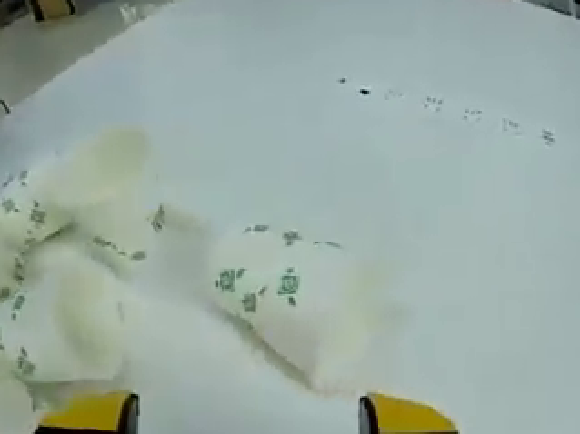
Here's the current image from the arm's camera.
> I'm checking: the point at x=537, y=267 further than 53 centimetres from the camera?
no
> I'm checking: the point at x=377, y=75 further than 80 centimetres from the camera?
no
> I'm checking: the point at x=419, y=273 further than 31 centimetres from the camera?
no
> I'm checking: the point at x=424, y=364 further than 30 centimetres from the camera?
no
> I'm checking: the point at x=40, y=315 further than 30 centimetres from the camera?
no
